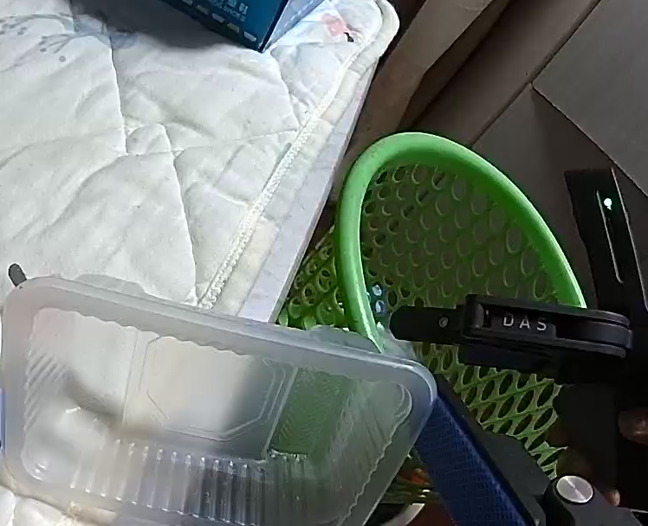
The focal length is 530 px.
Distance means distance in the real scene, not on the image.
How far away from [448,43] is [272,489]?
27.65 inches

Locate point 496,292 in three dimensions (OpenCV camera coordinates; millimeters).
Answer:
(158, 28, 467)

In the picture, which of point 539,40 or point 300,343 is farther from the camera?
point 539,40

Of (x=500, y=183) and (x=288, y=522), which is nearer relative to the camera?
(x=288, y=522)

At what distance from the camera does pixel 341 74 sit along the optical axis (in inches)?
10.35

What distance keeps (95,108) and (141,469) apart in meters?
0.132

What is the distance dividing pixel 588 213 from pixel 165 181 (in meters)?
0.206

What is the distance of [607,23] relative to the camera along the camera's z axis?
1.697 feet

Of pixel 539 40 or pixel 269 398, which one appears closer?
pixel 269 398

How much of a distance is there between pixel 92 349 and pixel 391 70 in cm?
71.7

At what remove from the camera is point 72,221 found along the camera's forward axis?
153 millimetres

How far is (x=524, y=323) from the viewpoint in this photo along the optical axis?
0.767ft

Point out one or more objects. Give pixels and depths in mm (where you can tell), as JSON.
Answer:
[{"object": "green mesh basket", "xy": [448, 200]}, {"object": "white mattress", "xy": [48, 131], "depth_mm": 166}, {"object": "clear plastic food tray", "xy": [204, 409]}]

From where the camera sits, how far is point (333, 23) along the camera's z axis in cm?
28.5

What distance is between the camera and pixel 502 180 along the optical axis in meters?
0.418

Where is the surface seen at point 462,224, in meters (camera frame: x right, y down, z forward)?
(0.120, -0.032, 0.450)

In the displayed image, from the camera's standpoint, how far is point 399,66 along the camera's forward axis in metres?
0.745

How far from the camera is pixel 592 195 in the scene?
0.826 feet
